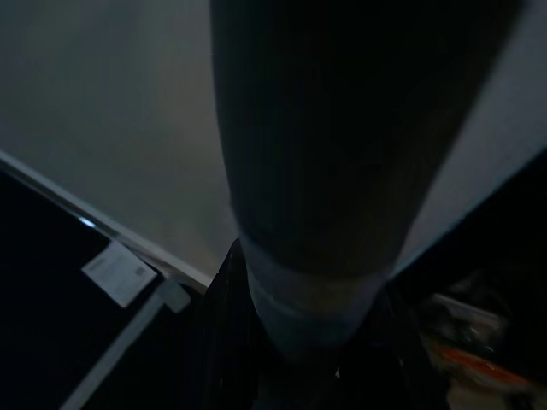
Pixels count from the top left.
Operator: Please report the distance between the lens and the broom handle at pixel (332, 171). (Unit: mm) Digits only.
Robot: 51
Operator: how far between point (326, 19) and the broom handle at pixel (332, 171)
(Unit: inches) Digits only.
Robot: 0.8
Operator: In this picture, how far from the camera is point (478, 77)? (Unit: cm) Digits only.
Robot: 3.8
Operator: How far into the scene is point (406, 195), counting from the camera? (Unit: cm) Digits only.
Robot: 5.5
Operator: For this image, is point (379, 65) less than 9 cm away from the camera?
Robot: yes
